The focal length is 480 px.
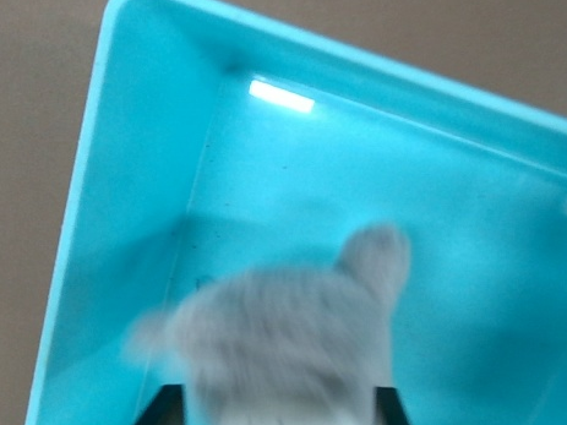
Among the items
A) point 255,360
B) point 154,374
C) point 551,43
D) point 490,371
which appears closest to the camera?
point 255,360

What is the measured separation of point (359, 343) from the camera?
177 millimetres

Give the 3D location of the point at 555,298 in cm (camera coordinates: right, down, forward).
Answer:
(14.2, 4.5, 23.7)

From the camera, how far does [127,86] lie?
0.514 feet

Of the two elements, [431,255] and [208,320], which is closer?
[208,320]

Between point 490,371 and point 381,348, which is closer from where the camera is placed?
point 381,348

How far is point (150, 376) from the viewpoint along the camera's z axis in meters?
0.271

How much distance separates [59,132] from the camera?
0.258 m

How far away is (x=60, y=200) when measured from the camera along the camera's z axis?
265 millimetres

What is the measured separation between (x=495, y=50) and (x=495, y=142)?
43mm

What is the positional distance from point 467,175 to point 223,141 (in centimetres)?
12.3

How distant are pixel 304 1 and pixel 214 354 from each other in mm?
165

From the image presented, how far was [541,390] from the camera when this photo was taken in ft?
0.809

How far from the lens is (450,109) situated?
0.167 metres

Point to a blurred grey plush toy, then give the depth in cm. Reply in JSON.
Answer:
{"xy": [278, 375], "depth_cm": 16.5}

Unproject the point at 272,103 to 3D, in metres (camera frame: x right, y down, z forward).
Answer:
(-0.005, -0.053, 0.238)

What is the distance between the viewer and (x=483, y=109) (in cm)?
14.3
